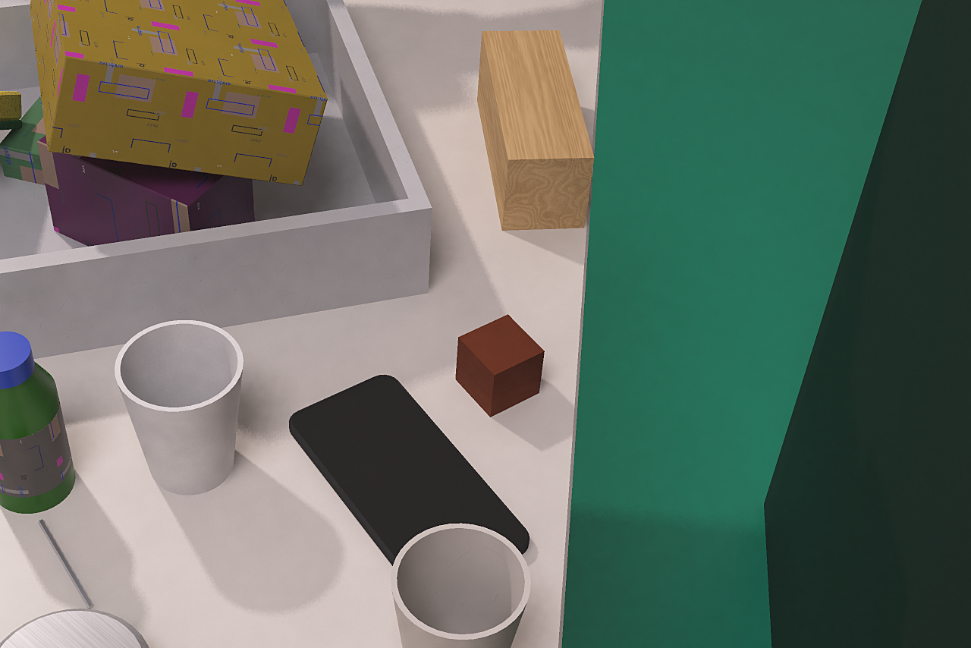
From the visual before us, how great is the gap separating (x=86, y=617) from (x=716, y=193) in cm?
157.3

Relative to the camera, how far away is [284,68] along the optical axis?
0.91m

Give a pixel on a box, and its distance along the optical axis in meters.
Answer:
(179,85), 0.859 meters

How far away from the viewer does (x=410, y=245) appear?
0.94m

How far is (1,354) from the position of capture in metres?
0.76

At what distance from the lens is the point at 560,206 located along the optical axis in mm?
1015

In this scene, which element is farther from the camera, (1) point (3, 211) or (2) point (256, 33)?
(1) point (3, 211)

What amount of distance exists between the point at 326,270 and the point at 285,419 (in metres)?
0.11

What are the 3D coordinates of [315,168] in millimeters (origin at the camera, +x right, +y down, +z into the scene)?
(-124, -113, 1056)

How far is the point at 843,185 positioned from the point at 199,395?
1.55m

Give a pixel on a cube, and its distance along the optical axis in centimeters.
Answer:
(499, 365), 87.7 centimeters

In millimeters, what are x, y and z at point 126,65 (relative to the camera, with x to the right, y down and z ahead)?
(-209, -150, 842)

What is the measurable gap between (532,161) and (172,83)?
25.3 cm

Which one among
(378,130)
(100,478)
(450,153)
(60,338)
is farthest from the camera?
(450,153)

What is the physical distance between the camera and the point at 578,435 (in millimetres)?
1810

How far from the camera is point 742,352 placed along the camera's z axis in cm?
193.2

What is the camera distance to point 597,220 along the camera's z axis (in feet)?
6.92

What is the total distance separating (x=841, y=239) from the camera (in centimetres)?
211.1
